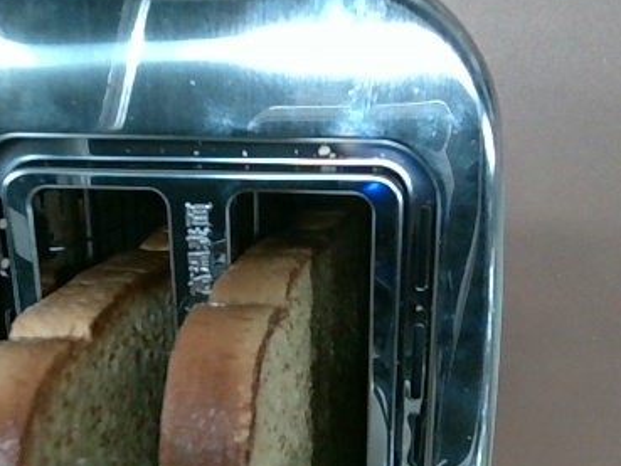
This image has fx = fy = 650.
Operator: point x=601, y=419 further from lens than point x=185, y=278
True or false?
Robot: true
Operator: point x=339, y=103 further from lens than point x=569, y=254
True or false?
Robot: false
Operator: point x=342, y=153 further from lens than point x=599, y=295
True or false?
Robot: false
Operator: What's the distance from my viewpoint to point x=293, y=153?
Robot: around 158 mm
